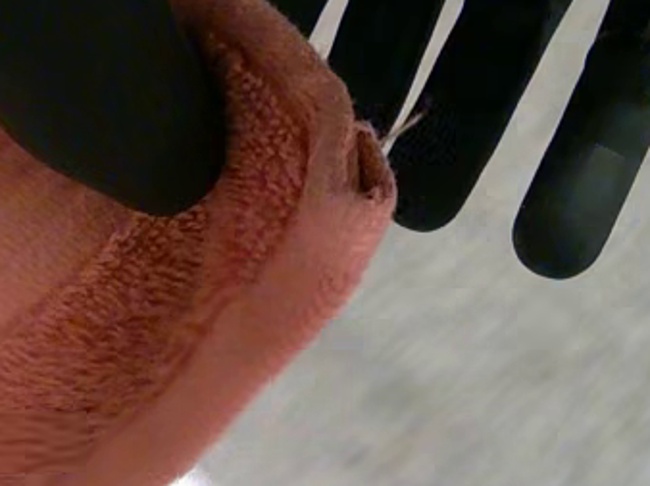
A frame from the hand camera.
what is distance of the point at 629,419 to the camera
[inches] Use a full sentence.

In camera coordinates, the point at 629,419 has a depth of 21.5 inches.

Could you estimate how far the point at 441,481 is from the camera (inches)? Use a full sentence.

From the look of it, the point at 441,481 is 22.8 inches from the camera.

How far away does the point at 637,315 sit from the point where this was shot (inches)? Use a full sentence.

Measured from the camera, the point at 637,315 is 21.1 inches away.

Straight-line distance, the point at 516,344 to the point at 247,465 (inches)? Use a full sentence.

The distance from the point at 516,344 to the point at 247,465 is 9.4 inches.

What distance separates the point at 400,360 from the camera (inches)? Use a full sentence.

Along the camera's viewing axis, the point at 400,360 is 22.6 inches out.

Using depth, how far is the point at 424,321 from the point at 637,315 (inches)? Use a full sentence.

The point at 424,321 and the point at 637,315 sit about 5.9 inches from each other.

